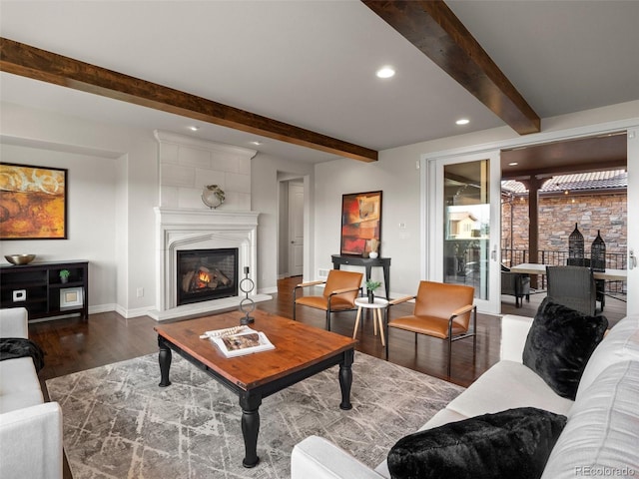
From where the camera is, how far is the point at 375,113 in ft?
13.8

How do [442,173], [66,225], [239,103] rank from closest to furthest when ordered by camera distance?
[239,103] → [66,225] → [442,173]

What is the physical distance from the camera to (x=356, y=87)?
11.3 feet

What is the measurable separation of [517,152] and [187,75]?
17.3ft

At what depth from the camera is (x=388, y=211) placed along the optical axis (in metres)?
6.10

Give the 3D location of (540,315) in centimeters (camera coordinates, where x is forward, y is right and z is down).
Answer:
(193, 125, 43)

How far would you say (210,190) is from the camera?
17.6 ft

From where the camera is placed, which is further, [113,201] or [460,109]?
[113,201]

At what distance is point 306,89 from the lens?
3.49 m

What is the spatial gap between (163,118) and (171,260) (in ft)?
6.54

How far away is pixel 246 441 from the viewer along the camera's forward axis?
175 centimetres

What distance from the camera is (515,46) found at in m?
2.72

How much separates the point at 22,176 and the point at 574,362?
579 cm

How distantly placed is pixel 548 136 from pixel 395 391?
153 inches

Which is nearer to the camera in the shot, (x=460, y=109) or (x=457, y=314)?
(x=457, y=314)

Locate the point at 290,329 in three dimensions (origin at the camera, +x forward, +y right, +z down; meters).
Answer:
(2.67, -0.23, 0.71)

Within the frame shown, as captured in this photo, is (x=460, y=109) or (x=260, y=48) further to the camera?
(x=460, y=109)

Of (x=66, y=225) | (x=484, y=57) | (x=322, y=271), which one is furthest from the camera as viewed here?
(x=322, y=271)

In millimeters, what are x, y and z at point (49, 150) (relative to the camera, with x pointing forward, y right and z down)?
(4422, -3507, -1160)

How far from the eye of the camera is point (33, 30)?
245cm

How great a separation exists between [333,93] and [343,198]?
3.31m

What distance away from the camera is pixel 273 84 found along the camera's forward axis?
11.1 feet

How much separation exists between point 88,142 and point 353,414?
4.48 metres
